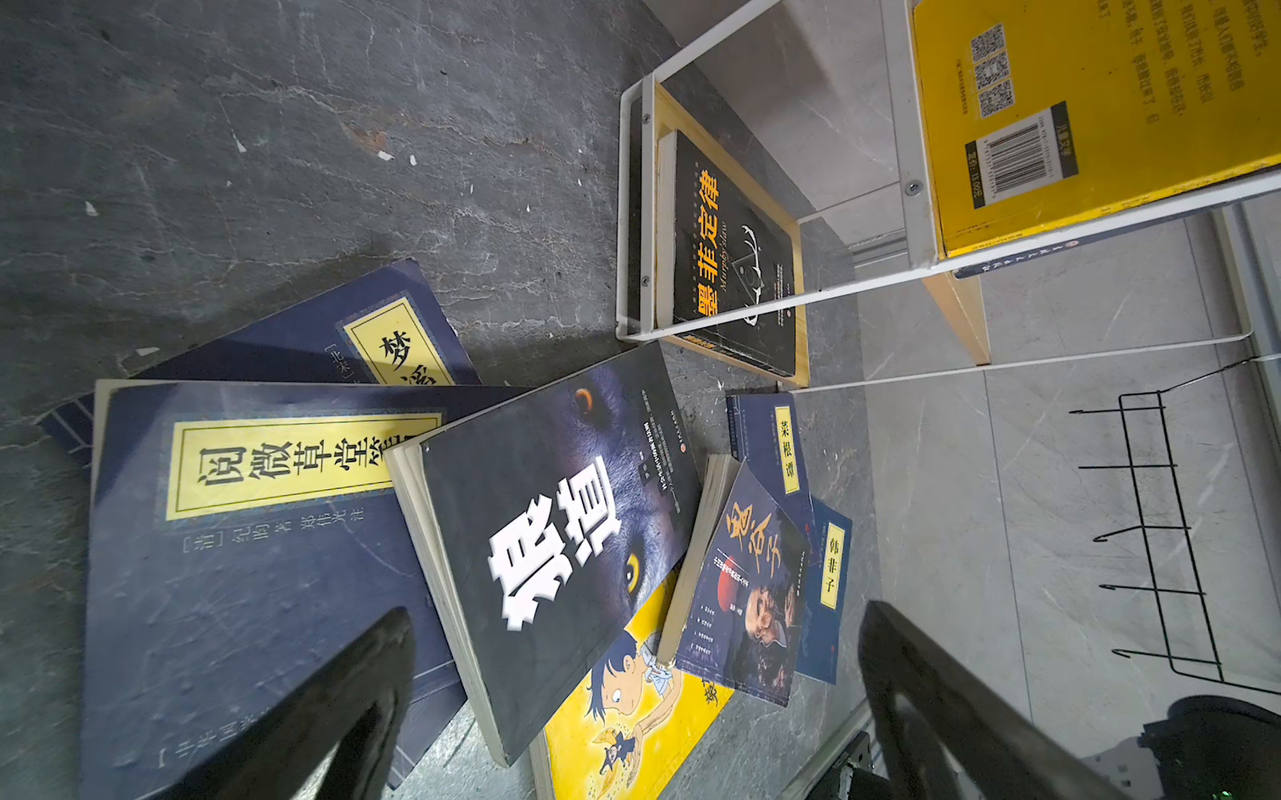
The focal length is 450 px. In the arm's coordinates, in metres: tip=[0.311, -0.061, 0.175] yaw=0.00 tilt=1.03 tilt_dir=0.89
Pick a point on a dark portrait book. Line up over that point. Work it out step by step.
Dark portrait book: at (549, 493)
Going straight down, the gripper lands at: (385, 575)
Gap right in the image ≈ 0.069 m
Gap up in the image ≈ 0.033 m
Image right, in the arm's axes = (cos(yaw), sin(yaw)) = (cos(0.00), sin(0.00)) = (1.000, 0.000)
Image up, in the arm's axes = (-sin(yaw), cos(yaw)) = (0.000, 1.000)
Move = gap right × image right + gap up × image up = 0.069 × (1.000, 0.000) + 0.033 × (0.000, 1.000) = (0.069, 0.033) m
New position = tip + move = (0.311, -0.061) + (0.069, 0.033) = (0.380, -0.028) m
Length of the move = √(0.069² + 0.033²) = 0.076 m
Lined up already (within 0.02 m)? 0.076 ≥ 0.02, so no
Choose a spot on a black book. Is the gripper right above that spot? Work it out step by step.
Black book: at (722, 262)
Going straight down, the gripper lands at: (385, 575)
Gap right in the image ≈ 0.222 m
Gap up in the image ≈ 0.211 m
Image right, in the arm's axes = (cos(yaw), sin(yaw)) = (cos(0.00), sin(0.00)) = (1.000, 0.000)
Image up, in the arm's axes = (-sin(yaw), cos(yaw)) = (0.000, 1.000)
Move = gap right × image right + gap up × image up = 0.222 × (1.000, 0.000) + 0.211 × (0.000, 1.000) = (0.222, 0.211) m
New position = tip + move = (0.311, -0.061) + (0.222, 0.211) = (0.533, 0.150) m
Length of the move = √(0.222² + 0.211²) = 0.306 m
Lined up (within 0.02 m)? 0.306 ≥ 0.02, so no
